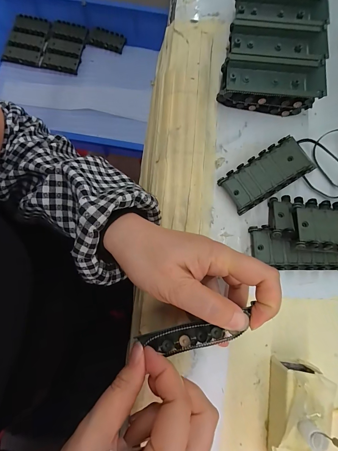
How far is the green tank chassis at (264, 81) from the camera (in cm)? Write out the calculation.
Opposite edges: (220, 82), (326, 90)
Actual size: about 11.4 cm
Size in the image = sqrt((326 - 220)^2 + (90 - 82)^2) = 106 px
Focal length: about 250 px
Depth = focal length * actual size / size in the image = 250 * 11.4 / 106 = 26.9 cm
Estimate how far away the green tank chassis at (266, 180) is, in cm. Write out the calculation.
Opposite edges: (229, 196), (303, 150)
Actual size: about 9.0 cm
Size in the image = sqrt((303 - 229)^2 + (196 - 150)^2) = 87 px
Depth = focal length * actual size / size in the image = 250 * 9.0 / 87 = 25.9 cm
